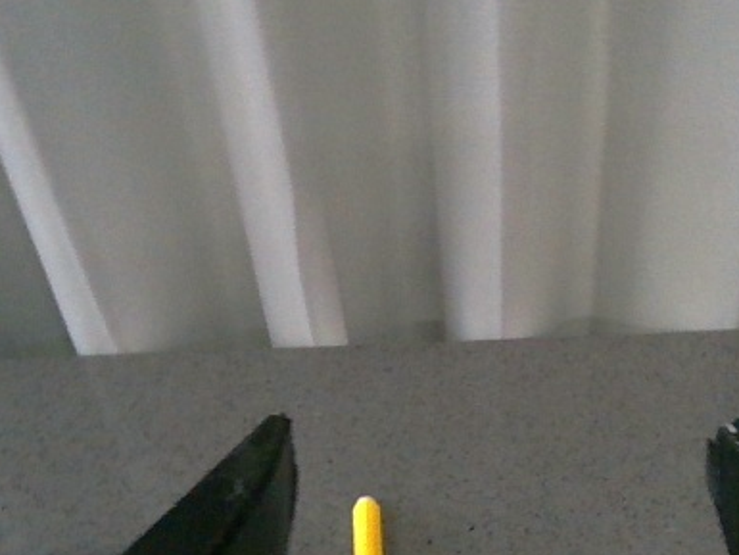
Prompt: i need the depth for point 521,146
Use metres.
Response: approximately 0.50 m

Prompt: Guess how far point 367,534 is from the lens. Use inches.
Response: approximately 17 in

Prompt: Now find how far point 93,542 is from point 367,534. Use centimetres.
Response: approximately 17 cm

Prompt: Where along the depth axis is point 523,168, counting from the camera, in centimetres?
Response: approximately 51 cm

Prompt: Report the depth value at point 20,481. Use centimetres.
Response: approximately 52 cm

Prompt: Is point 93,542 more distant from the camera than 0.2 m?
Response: yes

